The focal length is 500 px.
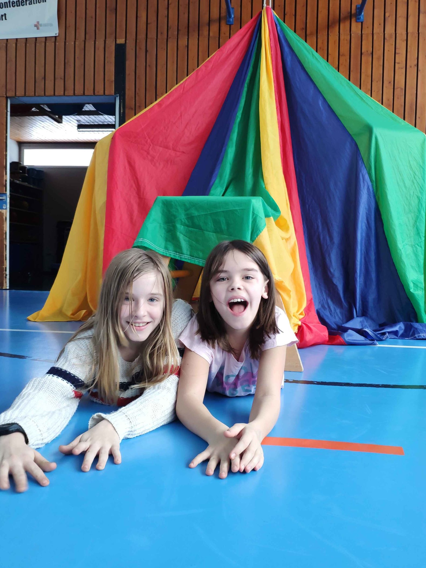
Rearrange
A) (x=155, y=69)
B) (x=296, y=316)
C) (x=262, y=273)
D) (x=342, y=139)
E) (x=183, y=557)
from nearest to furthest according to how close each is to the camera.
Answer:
(x=183, y=557) < (x=262, y=273) < (x=296, y=316) < (x=342, y=139) < (x=155, y=69)

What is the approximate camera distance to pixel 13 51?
4779mm

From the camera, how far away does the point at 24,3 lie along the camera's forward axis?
474cm

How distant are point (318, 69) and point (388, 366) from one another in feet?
5.70

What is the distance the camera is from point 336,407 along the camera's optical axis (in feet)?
4.47

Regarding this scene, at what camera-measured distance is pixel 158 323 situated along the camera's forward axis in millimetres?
1231

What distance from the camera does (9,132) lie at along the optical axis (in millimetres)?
5091

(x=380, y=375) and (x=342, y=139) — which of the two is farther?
(x=342, y=139)

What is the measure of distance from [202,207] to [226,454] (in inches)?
43.0

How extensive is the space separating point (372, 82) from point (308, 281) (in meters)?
2.64

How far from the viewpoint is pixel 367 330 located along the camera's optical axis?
2.46 metres

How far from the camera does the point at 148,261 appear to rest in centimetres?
122

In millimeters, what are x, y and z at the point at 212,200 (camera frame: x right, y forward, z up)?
(-2, 1840, 309)

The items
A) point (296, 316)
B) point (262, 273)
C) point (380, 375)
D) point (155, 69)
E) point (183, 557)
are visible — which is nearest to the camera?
point (183, 557)

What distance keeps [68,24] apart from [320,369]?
4317mm

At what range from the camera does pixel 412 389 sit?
1.54 metres

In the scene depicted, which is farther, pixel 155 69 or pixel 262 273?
pixel 155 69

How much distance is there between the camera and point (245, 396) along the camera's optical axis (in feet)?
4.81

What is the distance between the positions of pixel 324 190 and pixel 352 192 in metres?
0.15

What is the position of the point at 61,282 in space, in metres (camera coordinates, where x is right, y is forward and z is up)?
(-0.90, 2.96, 0.01)

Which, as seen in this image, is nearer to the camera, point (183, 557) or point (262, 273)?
point (183, 557)

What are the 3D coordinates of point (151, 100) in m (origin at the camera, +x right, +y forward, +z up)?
(-0.56, 4.56, 1.66)

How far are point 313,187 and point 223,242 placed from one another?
1657mm
